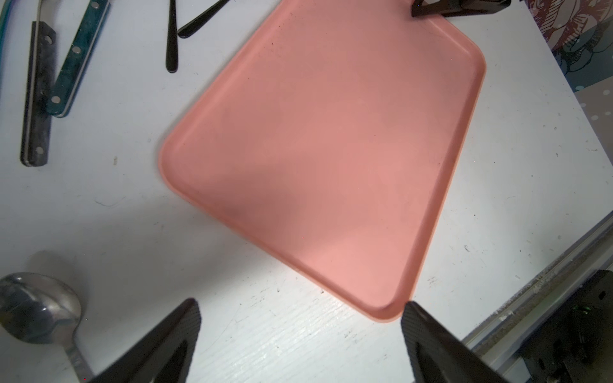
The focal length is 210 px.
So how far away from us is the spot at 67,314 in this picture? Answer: roughly 152 millimetres
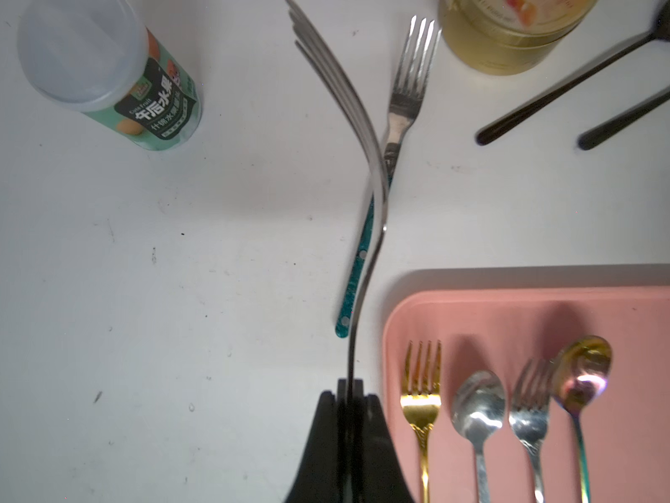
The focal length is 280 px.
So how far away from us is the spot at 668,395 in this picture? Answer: roughly 185 millimetres
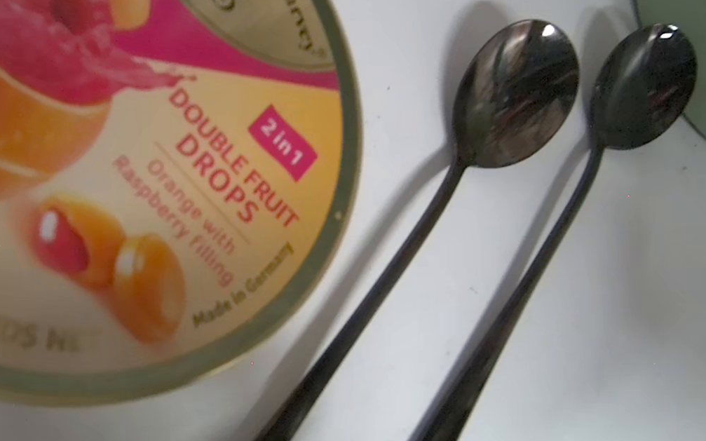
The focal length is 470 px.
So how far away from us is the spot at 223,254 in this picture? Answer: roughly 75 millimetres
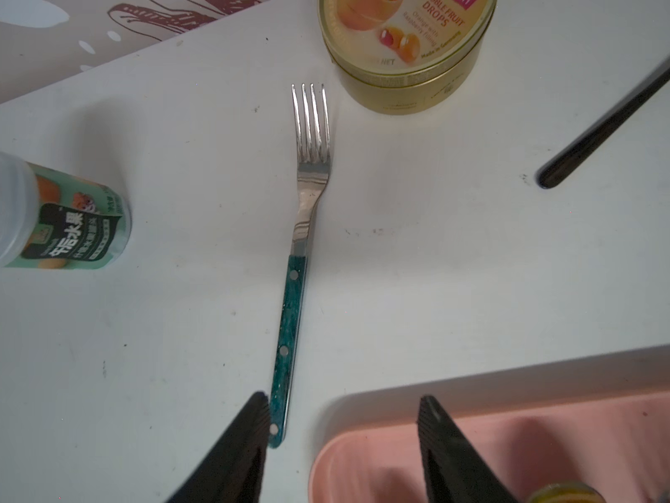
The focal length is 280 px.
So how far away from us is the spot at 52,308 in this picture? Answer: roughly 254 millimetres
